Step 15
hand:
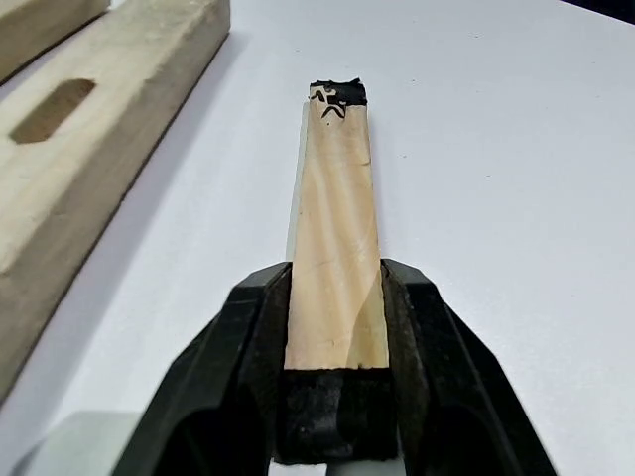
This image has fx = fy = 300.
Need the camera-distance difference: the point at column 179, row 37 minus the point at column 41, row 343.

~6.2 cm

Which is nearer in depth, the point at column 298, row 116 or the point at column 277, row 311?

the point at column 277, row 311

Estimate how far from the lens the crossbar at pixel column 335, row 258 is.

~10.1 cm

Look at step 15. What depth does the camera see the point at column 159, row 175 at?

~13.5 cm

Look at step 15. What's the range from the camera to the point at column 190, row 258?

~11.5 cm

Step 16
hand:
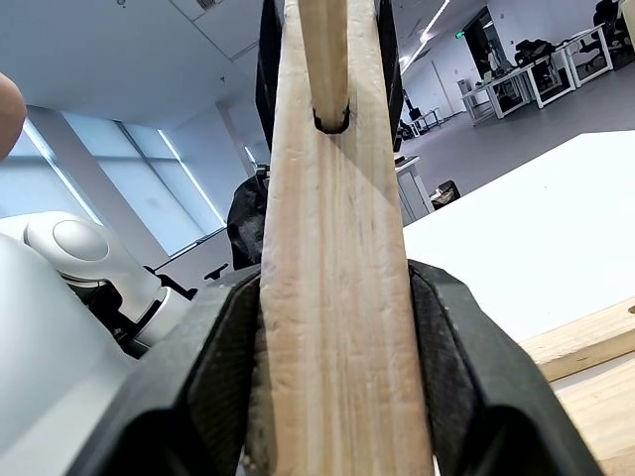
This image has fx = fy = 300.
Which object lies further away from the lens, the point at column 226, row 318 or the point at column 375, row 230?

the point at column 375, row 230

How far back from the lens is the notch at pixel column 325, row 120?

~9.4 cm

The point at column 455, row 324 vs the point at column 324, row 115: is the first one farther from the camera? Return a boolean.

false

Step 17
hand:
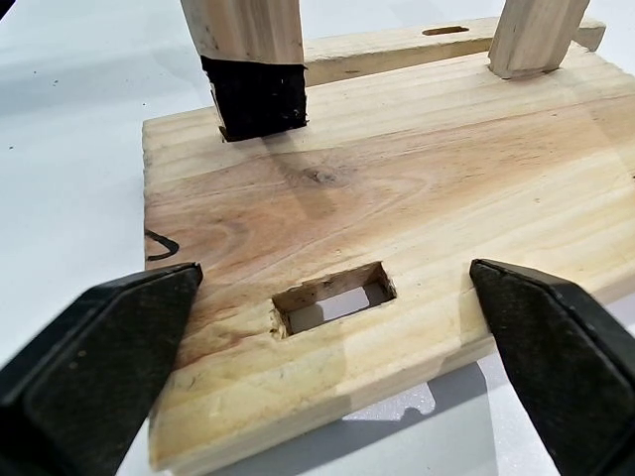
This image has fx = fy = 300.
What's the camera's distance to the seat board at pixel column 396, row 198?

~11.4 cm

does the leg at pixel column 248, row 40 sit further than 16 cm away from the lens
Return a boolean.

false

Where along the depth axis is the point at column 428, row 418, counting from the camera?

~9.9 cm

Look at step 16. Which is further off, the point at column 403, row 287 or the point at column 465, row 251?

the point at column 465, row 251

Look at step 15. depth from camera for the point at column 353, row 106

~13.5 cm

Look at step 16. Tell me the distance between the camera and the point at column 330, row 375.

~7.4 cm

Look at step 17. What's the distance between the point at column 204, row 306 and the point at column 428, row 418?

~8.1 cm

